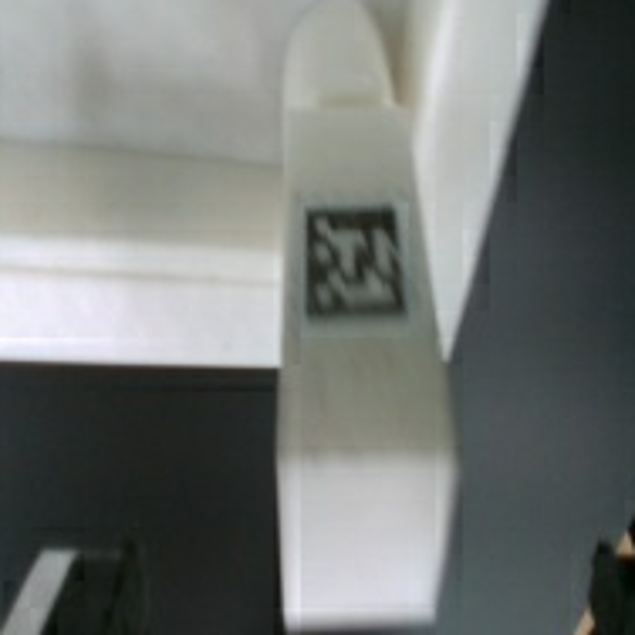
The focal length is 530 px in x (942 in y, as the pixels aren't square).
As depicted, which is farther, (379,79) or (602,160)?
(602,160)

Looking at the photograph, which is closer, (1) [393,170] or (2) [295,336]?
(2) [295,336]

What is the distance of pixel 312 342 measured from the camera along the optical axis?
0.103 meters

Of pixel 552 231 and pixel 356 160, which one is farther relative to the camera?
pixel 552 231

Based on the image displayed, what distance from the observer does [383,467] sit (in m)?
0.094

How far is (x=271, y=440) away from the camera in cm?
23.8

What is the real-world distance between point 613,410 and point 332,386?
20.6 cm

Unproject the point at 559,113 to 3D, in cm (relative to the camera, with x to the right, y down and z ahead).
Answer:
(8.3, -4.0, 18.2)

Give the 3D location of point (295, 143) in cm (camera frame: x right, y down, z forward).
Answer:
(-0.5, -2.4, 12.8)

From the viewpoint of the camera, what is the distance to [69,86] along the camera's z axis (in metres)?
0.161

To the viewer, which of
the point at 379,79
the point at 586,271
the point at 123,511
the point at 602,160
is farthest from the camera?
the point at 123,511

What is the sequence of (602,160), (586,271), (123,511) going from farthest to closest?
(123,511), (586,271), (602,160)

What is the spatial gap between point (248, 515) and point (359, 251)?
0.163m

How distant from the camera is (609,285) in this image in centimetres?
21.8

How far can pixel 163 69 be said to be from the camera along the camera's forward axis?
161 mm

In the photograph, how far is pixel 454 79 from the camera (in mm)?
140

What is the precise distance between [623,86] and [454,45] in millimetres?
82

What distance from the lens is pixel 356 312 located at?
10.6 centimetres

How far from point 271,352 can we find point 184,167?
0.044 metres

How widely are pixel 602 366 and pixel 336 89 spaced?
16.5cm

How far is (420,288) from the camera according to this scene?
0.110 metres

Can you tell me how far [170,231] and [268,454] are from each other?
0.323ft

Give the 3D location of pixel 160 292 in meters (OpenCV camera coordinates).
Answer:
(-0.047, -0.004, 0.162)
